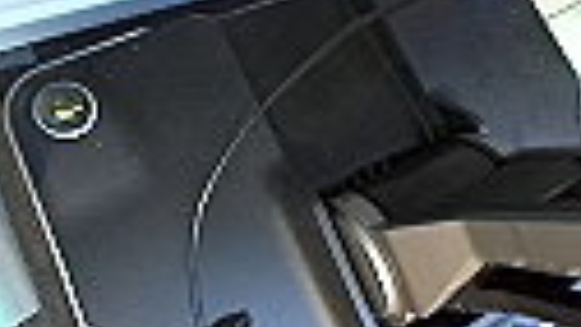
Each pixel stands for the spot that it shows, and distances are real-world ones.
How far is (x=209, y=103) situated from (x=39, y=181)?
171mm

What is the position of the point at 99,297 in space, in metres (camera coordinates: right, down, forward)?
(-0.166, 0.116, 0.363)

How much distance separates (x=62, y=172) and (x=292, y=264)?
23.0 cm

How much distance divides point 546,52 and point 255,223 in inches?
17.84

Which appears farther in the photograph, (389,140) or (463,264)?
(389,140)

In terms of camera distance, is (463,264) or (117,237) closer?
(463,264)

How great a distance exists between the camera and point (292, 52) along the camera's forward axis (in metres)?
0.51

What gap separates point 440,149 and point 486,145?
0.04 metres

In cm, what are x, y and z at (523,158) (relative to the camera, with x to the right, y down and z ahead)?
(19.5, -0.4, 34.0)

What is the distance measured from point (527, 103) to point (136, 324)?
1.680 ft

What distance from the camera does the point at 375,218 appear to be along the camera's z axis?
0.34 meters

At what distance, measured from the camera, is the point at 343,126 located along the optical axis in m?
0.48

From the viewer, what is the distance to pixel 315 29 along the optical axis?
0.52m

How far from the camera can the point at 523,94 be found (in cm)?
52.0

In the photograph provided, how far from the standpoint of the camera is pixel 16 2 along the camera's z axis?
56.5 cm

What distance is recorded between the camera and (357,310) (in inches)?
15.03

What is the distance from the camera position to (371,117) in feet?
1.62

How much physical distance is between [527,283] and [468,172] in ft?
0.43

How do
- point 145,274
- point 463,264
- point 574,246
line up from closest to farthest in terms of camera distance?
point 574,246 → point 463,264 → point 145,274

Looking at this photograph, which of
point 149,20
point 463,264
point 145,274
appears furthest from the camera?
point 149,20

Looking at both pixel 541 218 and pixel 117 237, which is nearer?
pixel 541 218

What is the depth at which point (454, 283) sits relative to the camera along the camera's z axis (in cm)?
27.8

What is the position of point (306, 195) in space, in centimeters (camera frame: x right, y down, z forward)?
(1.6, 3.1, 39.3)
